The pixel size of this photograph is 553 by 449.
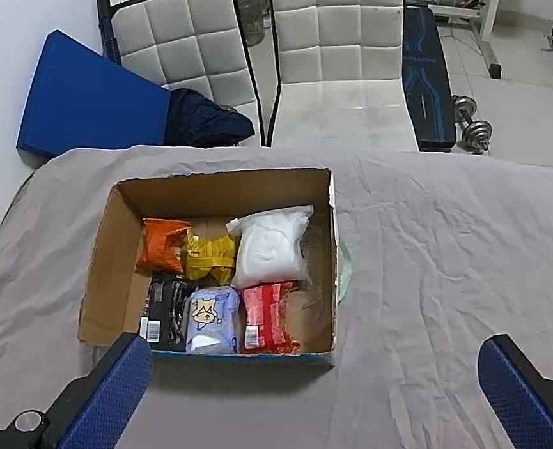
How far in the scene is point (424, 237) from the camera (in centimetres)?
57.2

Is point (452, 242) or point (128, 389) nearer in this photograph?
point (128, 389)

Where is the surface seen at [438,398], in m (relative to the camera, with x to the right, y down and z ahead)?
(0.209, 0.231, 0.451)

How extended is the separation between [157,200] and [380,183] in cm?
35.9

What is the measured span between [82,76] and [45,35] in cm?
14.7

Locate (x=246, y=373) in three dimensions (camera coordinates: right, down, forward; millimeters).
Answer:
(-43, 201, 508)

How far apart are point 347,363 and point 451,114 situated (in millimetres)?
1321

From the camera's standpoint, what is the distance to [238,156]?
698mm

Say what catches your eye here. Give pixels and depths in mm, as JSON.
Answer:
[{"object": "red pack", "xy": [267, 317], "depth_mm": 510}, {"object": "yellow pack", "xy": [210, 257], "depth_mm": 555}, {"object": "orange bag", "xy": [163, 244], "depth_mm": 572}, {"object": "pale blue pack", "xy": [210, 317], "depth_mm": 522}, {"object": "open cardboard box", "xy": [106, 263], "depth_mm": 543}, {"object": "grey-clothed table", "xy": [445, 301], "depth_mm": 520}]

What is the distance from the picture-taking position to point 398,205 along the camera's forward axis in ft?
1.979

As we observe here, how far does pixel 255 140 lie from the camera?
1.122 m

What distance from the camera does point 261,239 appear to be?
539 millimetres

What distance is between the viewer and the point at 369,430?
0.446 m

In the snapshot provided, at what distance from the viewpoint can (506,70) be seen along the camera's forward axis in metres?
1.757

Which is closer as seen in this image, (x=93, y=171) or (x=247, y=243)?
(x=247, y=243)

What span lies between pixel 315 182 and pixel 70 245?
44.7 cm

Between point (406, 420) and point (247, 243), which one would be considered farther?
point (247, 243)

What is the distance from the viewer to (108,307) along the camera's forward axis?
0.535 metres
